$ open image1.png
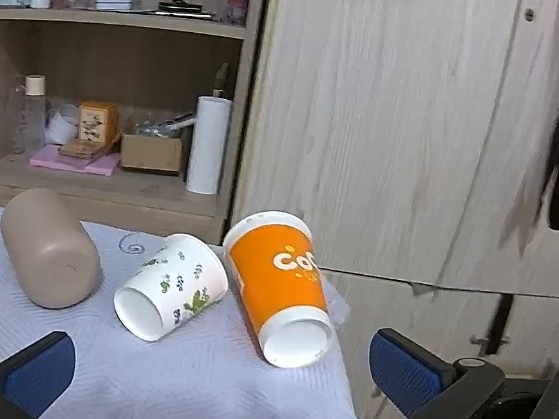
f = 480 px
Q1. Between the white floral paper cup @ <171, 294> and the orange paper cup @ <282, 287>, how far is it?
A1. approx 91 mm

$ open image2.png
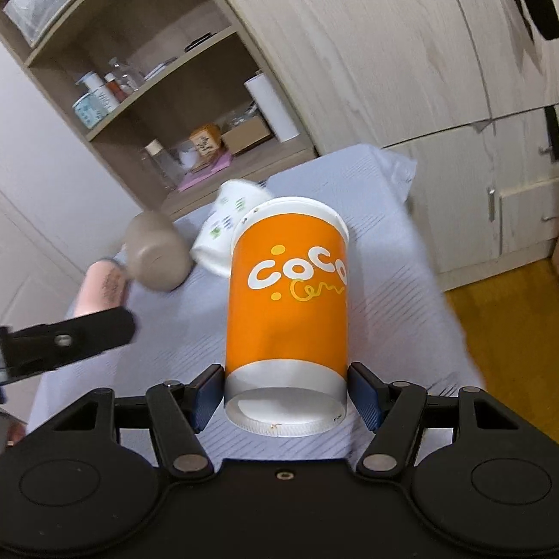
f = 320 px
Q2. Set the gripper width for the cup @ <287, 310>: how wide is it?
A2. Best guess: 54 mm.

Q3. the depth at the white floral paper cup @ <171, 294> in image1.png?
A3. I'd estimate 378 mm.

